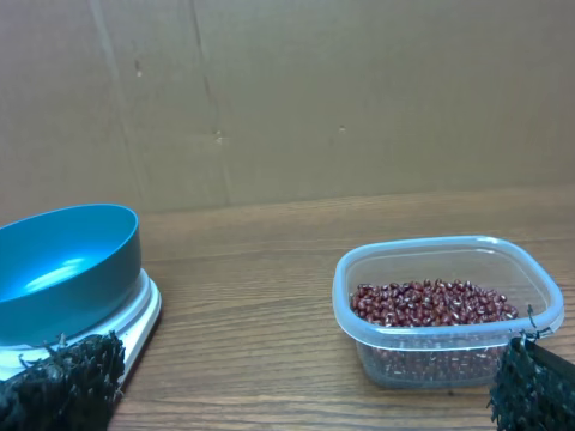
Prompt: Need depth of the surface at (273, 55) from the camera. (Unit: metres)
Response: about 0.551 metres

Prompt: The surface at (431, 331) or the surface at (373, 71): which one is farther away from the camera?
Response: the surface at (373, 71)

Prompt: Need depth of the surface at (509, 287) from the camera. (Unit: metres)
Response: about 0.316 metres

Prompt: At what distance from the camera does the surface at (90, 271) appear (metres)?
Response: about 0.315 metres

Prompt: Work out whether the surface at (314, 121) or the surface at (473, 408) is the more distant one.
Response: the surface at (314, 121)

Prompt: How far apart, point to point, are the surface at (273, 55) and the surface at (473, 408) (metres)?
Response: about 0.486 metres

